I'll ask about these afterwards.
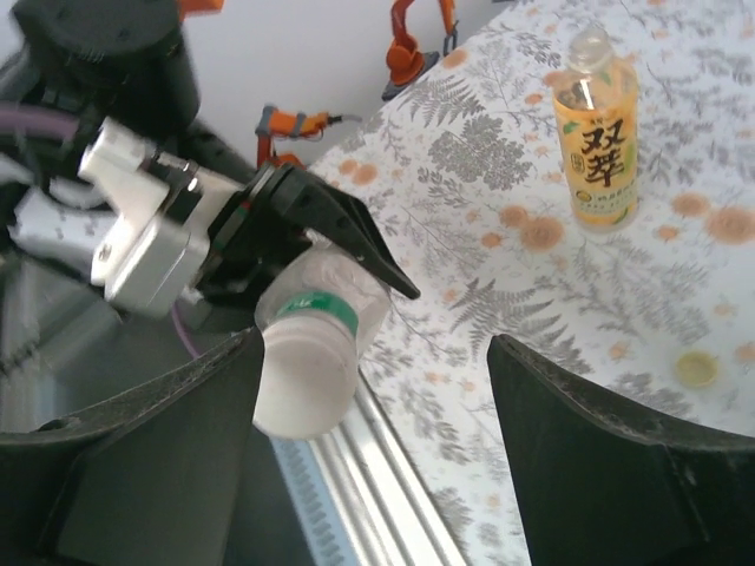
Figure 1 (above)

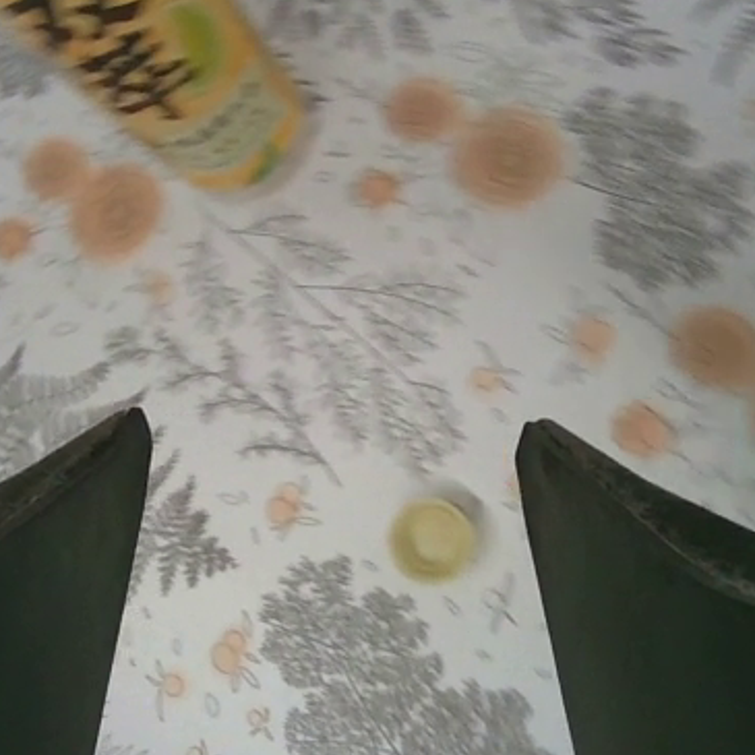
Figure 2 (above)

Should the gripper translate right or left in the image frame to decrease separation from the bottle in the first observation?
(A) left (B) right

(B)

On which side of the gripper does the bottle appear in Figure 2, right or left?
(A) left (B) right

(A)

